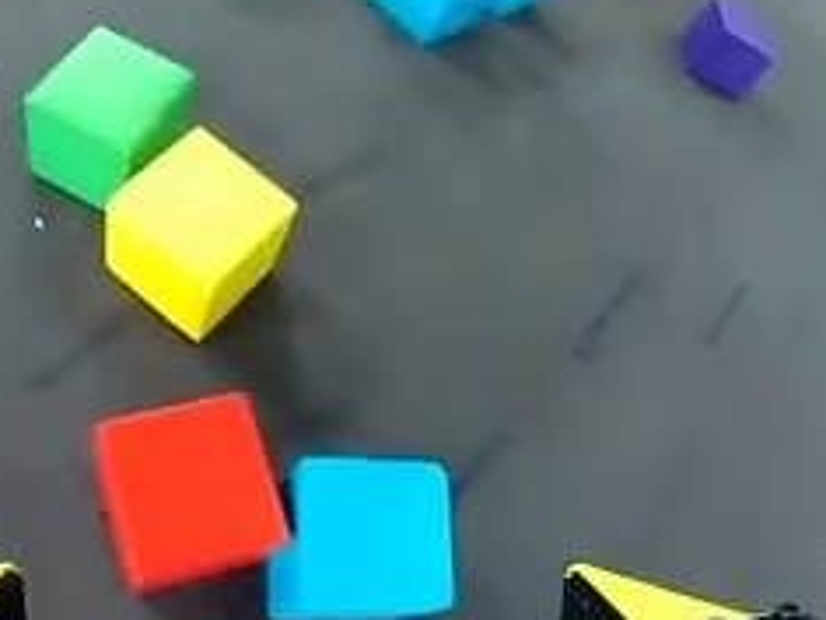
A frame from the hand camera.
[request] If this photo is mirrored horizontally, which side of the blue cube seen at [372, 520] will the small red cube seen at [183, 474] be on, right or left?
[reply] Right
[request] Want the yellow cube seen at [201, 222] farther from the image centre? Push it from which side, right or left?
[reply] Right
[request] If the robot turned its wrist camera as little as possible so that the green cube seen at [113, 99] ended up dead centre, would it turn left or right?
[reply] Left
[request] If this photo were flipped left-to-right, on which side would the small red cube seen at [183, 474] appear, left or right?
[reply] Right
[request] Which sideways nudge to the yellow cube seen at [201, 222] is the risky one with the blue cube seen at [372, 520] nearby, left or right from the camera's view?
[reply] Right
